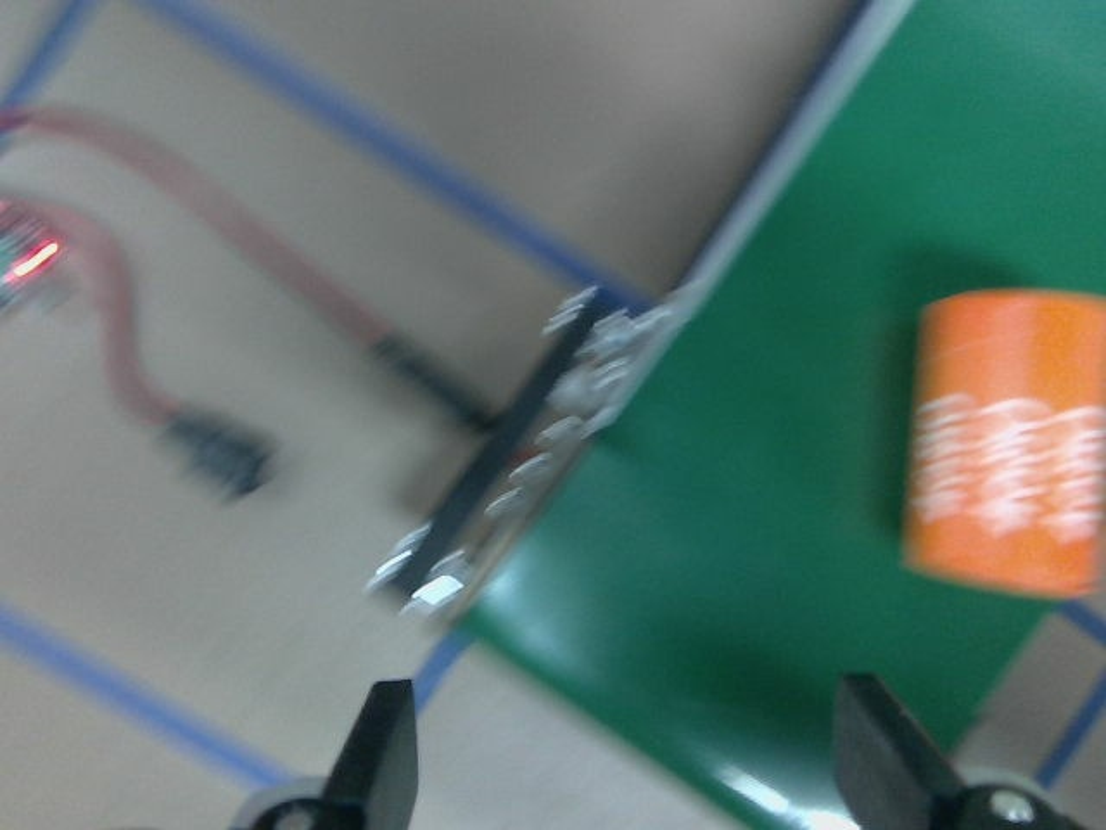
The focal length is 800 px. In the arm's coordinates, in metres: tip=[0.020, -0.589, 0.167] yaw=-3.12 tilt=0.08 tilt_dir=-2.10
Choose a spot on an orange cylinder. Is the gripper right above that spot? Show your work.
Orange cylinder: at (1008, 459)
Where the gripper would land: (582, 569)
Error right in the image: about 0.134 m
Error up in the image: about 0.037 m
Image right, in the arm's axes = (cos(yaw), sin(yaw)) = (cos(-3.12), sin(-3.12)) = (-1.000, -0.022)
Image up, in the arm's axes = (-sin(yaw), cos(yaw)) = (0.022, -1.000)
Move = error right * image right + error up * image up = 0.134 * (-1.000, -0.022) + 0.037 * (0.022, -1.000) = (-0.133, -0.040) m
Target = tip + move = (0.020, -0.589) + (-0.133, -0.040) = (-0.113, -0.629) m
Distance to move = sqrt((-0.133)^2 + (-0.040)^2) = 0.139 m
Lined up (within 0.02 m)? 0.139 >= 0.02, so no
